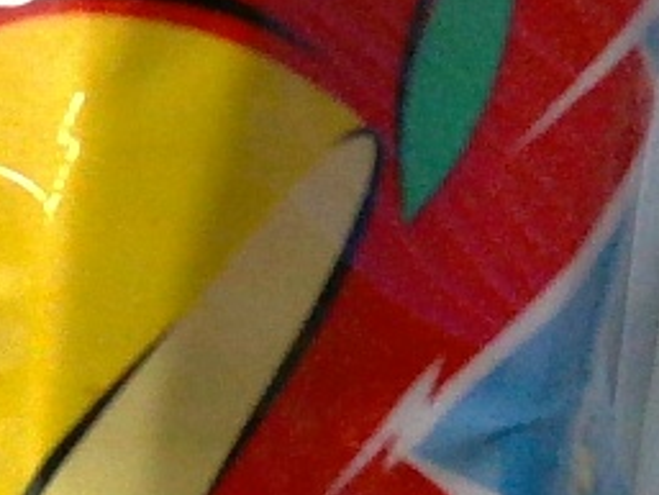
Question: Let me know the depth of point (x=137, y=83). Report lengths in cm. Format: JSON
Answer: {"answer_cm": 5.7}

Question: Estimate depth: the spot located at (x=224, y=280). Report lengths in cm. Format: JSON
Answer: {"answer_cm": 6.0}

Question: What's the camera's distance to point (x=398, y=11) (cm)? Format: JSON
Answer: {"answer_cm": 6.3}

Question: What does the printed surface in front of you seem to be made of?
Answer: Shiny plastic, by the look of it

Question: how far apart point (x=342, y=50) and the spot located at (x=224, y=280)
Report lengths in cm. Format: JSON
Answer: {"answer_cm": 1.5}

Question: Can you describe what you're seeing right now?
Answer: I see a blurry close-up of a glossy, cartoon-style printed surface with a big yellow shape, a cream band outlined in black, a green leaf-like shape, a red background and a blue area at the right.

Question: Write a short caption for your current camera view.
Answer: A close-up of bright, cartoon-style artwork in yellow, red, green and blue.

